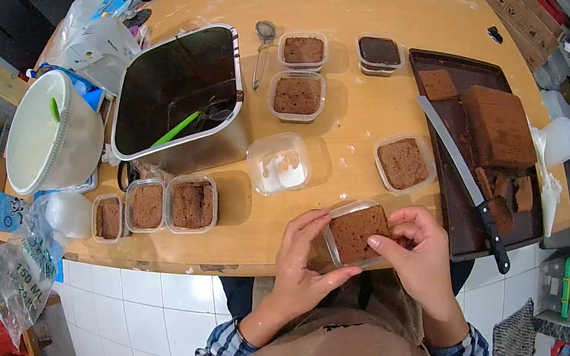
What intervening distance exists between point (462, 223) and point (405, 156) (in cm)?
13.3

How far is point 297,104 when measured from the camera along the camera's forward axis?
336 millimetres

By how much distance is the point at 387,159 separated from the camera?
0.30 m

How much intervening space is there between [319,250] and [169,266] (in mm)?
234

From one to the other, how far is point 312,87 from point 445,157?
0.726 ft

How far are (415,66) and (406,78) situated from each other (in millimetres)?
32

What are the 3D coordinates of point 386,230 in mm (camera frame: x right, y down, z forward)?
(112, 56, 253)

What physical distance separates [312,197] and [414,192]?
0.493 ft

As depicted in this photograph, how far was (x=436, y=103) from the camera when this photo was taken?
0.34 metres

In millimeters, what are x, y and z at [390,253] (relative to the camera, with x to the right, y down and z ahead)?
(108, 77, 231)

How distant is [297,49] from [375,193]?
0.25 meters

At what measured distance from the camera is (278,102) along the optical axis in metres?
0.34

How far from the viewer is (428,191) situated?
1.051 ft

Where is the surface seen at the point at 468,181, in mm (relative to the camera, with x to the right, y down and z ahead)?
(268, 1, 293)

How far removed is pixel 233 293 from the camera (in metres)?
0.51

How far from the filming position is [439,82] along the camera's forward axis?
349 millimetres

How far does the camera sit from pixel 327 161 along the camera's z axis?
0.35m

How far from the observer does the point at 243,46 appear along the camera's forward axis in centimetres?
44.7
